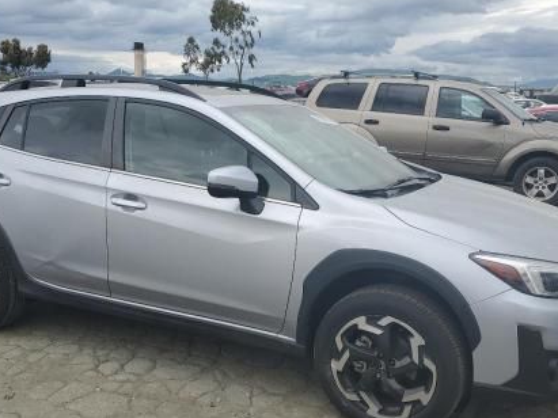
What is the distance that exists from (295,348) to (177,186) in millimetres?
1073

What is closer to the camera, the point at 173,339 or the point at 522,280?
the point at 522,280

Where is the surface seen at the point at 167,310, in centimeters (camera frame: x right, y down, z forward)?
(-62, 56, 387)

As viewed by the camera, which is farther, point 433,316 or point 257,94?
point 257,94

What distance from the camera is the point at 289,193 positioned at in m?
3.55

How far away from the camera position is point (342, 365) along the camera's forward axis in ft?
11.1

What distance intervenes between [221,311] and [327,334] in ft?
2.05

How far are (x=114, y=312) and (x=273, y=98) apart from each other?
5.68 feet

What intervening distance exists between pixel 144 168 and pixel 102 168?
0.28 metres

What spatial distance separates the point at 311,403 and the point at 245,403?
1.17 feet

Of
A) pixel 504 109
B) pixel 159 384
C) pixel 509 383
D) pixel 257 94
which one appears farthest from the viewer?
pixel 504 109

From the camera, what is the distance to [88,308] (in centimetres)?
415

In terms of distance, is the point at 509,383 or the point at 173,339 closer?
the point at 509,383

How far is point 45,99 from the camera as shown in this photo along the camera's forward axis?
442cm

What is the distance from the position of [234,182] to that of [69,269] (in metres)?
1.32

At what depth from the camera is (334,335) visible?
3363 millimetres

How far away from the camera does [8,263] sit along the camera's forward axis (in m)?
4.35

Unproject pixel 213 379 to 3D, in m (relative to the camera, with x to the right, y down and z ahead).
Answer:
(-0.37, 0.98, 4.00)

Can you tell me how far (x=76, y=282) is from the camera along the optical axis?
4.14 m

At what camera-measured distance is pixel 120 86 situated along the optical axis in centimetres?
430

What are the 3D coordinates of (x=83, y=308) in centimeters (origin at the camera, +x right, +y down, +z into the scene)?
(-118, 60, 420)

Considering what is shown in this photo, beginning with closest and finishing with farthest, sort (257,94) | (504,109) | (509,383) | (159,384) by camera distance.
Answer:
(509,383)
(159,384)
(257,94)
(504,109)

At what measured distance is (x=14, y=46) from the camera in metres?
50.3
